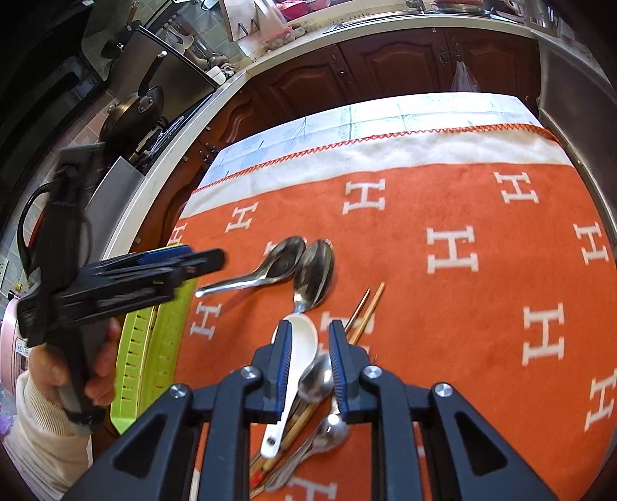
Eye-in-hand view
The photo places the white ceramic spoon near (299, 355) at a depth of 19 centimeters.
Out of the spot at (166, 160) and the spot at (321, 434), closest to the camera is the spot at (321, 434).
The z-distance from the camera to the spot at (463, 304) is 15 centimeters.
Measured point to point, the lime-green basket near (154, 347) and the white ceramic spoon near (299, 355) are 18 centimeters apart.
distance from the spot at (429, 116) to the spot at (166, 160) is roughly 52 centimeters
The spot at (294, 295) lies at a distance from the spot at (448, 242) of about 15 centimeters.
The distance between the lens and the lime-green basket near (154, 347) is 23 centimeters.
